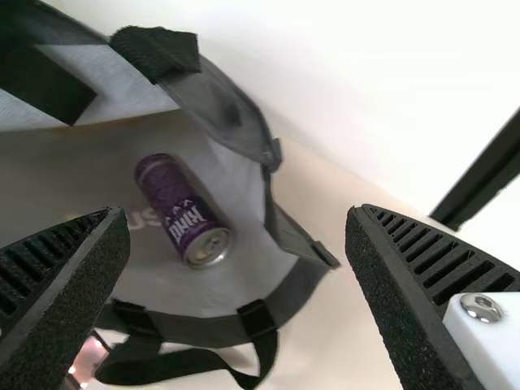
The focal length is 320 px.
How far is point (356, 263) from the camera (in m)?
0.11
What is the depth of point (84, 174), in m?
0.43
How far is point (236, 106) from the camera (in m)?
0.21
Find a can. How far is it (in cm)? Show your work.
Position in the image: (182, 209)
Opposite edges: (160, 223), (201, 197)
Span in the image = √((201 − 160)² + (223 − 197)²) = 49 px
True span ≈ 5.1 cm
Depth = focal length × true span / span in the image = 320 × 5.1 / 49 = 33.3 cm
